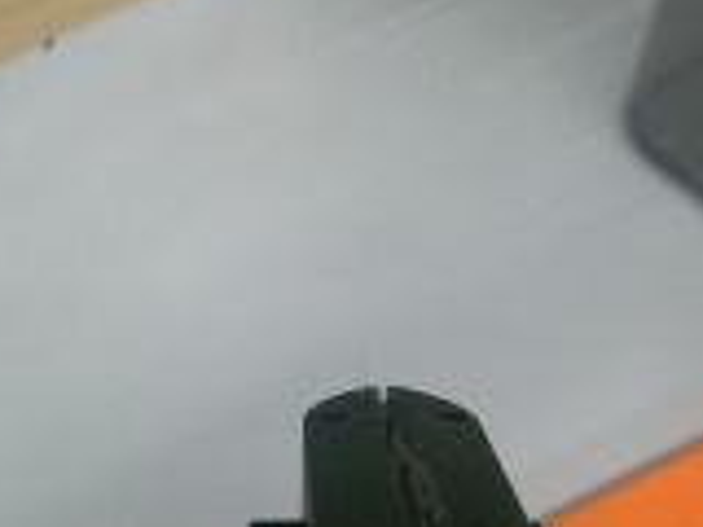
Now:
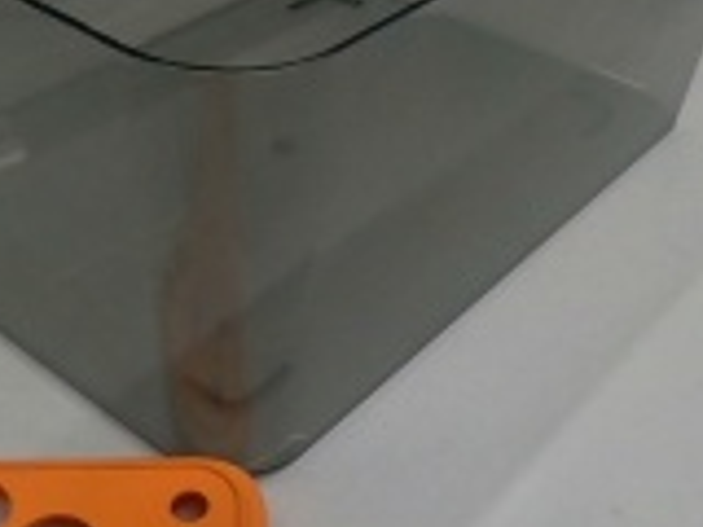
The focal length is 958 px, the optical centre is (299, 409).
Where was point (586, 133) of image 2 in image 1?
out of view
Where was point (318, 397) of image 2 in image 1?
out of view
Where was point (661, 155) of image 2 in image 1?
out of view
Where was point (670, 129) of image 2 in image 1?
out of view
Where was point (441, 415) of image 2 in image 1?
out of view
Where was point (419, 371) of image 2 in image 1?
out of view
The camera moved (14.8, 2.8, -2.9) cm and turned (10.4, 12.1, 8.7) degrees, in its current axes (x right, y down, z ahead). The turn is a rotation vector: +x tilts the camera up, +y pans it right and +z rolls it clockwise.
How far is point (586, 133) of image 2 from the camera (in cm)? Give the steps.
Same point in image 1: out of view, so can't triangulate
Depth ≈ 25.3 cm
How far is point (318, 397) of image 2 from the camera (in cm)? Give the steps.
Same point in image 1: out of view, so can't triangulate
Depth ≈ 20.7 cm
